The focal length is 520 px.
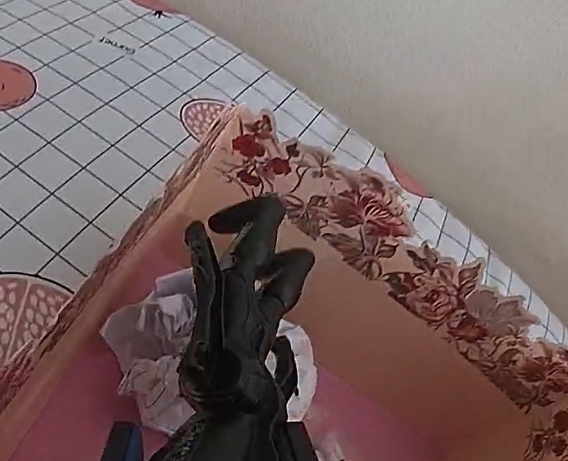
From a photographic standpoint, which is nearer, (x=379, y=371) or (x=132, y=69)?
(x=379, y=371)

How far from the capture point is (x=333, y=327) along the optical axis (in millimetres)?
267

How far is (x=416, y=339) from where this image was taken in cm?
25.4

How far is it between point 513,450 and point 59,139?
322mm

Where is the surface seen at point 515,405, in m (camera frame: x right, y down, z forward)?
(0.131, 0.090, 0.252)

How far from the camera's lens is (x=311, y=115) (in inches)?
17.25

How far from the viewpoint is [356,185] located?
214 millimetres

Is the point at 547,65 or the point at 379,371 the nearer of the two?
the point at 379,371

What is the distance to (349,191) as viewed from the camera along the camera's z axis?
0.217 metres

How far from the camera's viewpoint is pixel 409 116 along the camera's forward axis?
49.4 centimetres

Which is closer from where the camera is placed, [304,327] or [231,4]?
[304,327]

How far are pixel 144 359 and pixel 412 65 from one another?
378 millimetres

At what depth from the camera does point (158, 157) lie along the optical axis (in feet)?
1.071

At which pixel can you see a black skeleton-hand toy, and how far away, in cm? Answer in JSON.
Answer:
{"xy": [235, 349], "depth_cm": 11.1}

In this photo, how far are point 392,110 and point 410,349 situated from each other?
30.2 cm

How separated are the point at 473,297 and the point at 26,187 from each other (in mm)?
243

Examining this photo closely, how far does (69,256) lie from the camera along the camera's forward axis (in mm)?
255

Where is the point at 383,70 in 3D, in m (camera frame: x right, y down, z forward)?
(0.099, -0.155, 0.477)
